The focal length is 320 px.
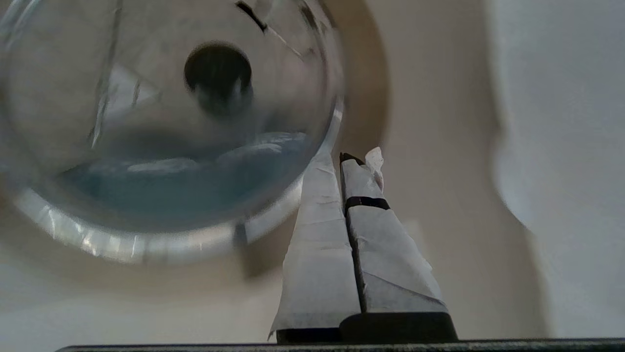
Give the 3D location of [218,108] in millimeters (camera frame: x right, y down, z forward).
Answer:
(-70, -51, 231)

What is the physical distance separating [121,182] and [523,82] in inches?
10.95

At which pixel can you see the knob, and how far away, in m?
(218, 73), 0.231 m

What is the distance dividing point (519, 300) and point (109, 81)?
338 millimetres

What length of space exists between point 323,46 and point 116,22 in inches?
5.97

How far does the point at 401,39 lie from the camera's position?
0.261m

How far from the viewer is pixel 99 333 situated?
198 millimetres

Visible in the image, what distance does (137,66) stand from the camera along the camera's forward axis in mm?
226

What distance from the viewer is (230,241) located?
220 mm

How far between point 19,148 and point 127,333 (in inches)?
5.57

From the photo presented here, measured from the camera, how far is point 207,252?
8.54 inches

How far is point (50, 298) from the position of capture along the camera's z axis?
198 mm

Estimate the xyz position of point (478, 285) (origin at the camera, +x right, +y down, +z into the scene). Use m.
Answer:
(0.121, 0.080, 0.230)

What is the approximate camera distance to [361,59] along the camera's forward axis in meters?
0.251

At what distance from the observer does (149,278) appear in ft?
0.685
